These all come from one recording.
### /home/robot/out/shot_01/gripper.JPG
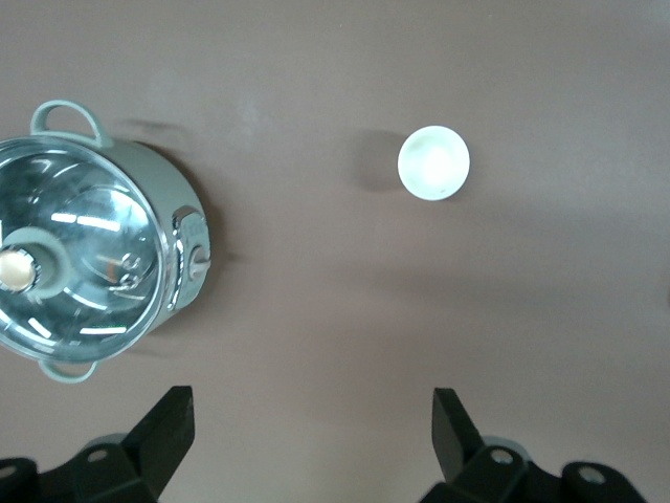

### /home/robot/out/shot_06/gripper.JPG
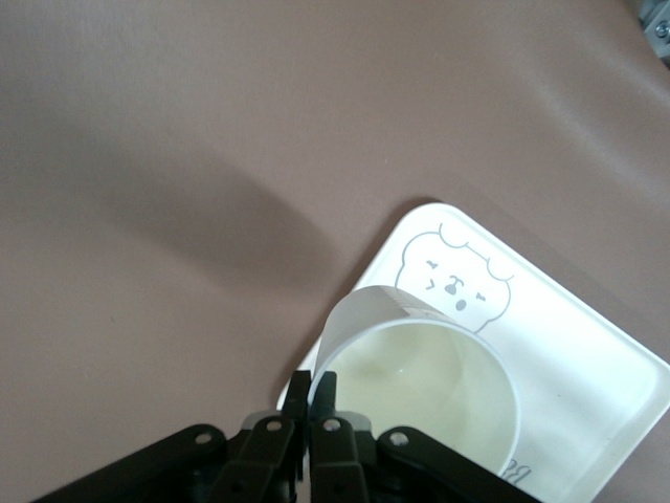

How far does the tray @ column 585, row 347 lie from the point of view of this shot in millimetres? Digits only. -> 340
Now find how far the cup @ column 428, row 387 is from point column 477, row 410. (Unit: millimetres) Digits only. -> 36
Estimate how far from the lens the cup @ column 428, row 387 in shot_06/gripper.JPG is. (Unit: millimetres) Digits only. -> 202
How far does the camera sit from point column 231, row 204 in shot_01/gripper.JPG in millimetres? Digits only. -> 534
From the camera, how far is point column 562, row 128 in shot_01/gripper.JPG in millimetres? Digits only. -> 499
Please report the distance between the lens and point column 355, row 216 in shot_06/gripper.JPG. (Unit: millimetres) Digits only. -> 298
